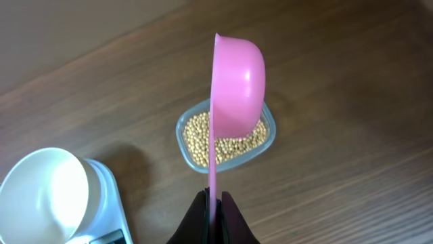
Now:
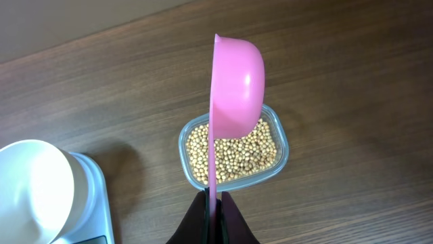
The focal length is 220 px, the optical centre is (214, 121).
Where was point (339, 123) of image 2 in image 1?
[322, 98]
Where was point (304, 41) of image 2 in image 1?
[280, 31]
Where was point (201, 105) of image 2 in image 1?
[193, 101]
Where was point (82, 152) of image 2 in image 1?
[93, 157]
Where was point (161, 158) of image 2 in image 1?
[164, 153]
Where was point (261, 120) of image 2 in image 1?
hidden
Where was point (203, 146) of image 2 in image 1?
[199, 133]
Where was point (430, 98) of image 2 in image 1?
[400, 65]
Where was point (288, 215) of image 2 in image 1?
[286, 188]
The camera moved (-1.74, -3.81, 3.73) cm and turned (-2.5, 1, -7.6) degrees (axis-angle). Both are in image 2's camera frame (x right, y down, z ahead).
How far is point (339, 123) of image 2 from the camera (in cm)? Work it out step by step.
Same point in image 1: (322, 98)
Lens distortion: small
With the camera's turn undone = (322, 98) rotated by (2.5, -1, 7.6) degrees = (320, 103)
Disparity in y = 103 − 123 = -20 px
Pixels from centre = 103 − 121 = -18 px
Depth = (focal length × move down − pixels from centre × move ahead) ÷ disparity = (220 × (-3.81) − (-18) × 3.73) ÷ (-20) = (-838.2 − (-67.14)) ÷ (-20) = -771.06 ÷ (-20) = 38.6 cm
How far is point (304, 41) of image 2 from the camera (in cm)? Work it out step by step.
Same point in image 1: (280, 31)
Lens distortion: small
With the camera's turn undone = (280, 31) rotated by (2.5, -1, 7.6) degrees = (289, 30)
Disparity in x = 289 − 304 = -15 px
Pixels from centre = 289 − 214 = 75 px
Depth = (focal length × move right − pixels from centre × move ahead) ÷ disparity = (220 × (-1.74) − 75 × 3.73) ÷ (-15) = (-382.8 − 279.75) ÷ (-15) = -662.55 ÷ (-15) = 44.2 cm
